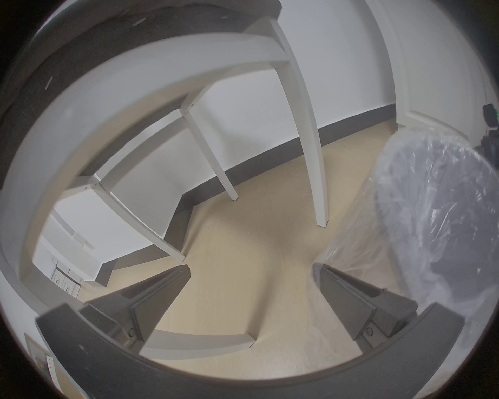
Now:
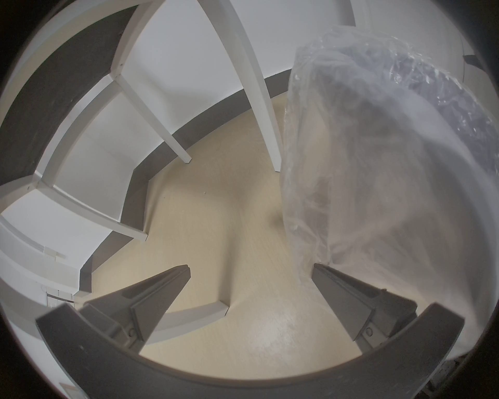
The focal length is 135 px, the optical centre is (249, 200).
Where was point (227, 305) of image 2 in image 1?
[254, 339]
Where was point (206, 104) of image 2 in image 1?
[258, 150]
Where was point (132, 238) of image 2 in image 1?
[168, 255]
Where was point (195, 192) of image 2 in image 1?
[239, 230]
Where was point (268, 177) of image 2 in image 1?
[310, 229]
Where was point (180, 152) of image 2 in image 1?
[228, 188]
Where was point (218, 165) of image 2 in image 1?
[264, 209]
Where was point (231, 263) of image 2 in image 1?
[266, 302]
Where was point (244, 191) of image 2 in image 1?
[287, 239]
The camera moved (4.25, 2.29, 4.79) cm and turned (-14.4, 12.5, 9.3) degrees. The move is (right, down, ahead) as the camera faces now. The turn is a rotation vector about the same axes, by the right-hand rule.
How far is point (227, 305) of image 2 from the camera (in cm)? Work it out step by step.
Same point in image 1: (254, 339)
Lens distortion: too large to triangulate
Depth ≈ 21.7 cm
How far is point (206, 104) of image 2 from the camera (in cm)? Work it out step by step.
Same point in image 1: (258, 150)
Lens distortion: too large to triangulate
Depth ≈ 45.4 cm
